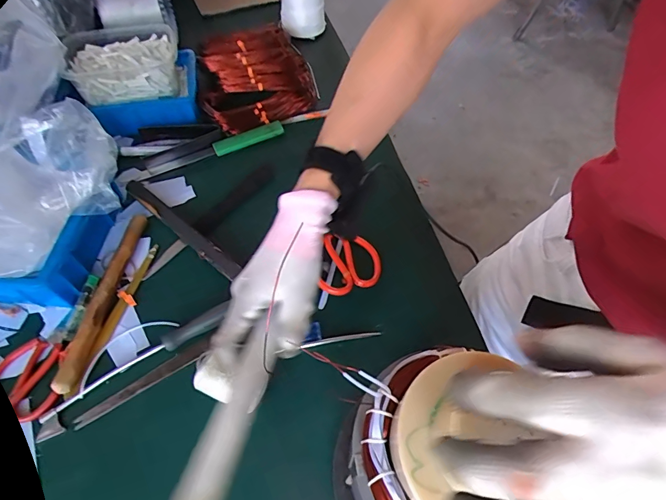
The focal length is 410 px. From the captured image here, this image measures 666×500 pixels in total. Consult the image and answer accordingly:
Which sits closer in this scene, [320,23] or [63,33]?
[63,33]

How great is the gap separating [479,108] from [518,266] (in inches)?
58.50

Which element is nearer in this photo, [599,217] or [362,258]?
[599,217]

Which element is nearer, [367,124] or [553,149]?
[367,124]

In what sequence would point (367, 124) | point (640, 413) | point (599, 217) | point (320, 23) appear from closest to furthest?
point (640, 413)
point (599, 217)
point (367, 124)
point (320, 23)

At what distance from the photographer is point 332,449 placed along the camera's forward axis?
44.4cm

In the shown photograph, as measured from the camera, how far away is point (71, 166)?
0.549 meters

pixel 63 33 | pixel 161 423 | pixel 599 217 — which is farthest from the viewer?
pixel 63 33

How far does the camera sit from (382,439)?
0.295 meters

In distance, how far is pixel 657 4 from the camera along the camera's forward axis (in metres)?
0.177

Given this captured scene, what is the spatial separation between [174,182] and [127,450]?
376 millimetres

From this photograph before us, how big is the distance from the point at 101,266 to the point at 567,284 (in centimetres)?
55.2

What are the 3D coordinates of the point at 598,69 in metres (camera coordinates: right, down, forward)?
(1.146, -0.777, 1.781)

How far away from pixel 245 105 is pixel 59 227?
0.328m

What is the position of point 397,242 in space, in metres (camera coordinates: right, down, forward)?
(0.086, -0.010, 0.552)

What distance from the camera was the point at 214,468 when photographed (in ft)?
0.886

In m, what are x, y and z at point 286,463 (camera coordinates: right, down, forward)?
(-0.049, 0.226, 0.438)

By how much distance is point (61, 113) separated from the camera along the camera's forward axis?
1.590 feet

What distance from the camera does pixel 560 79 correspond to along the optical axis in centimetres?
178.1

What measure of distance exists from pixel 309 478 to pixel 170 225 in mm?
368

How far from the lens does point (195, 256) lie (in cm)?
57.2

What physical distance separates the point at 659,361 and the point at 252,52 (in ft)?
2.363

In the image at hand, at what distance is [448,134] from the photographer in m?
1.658
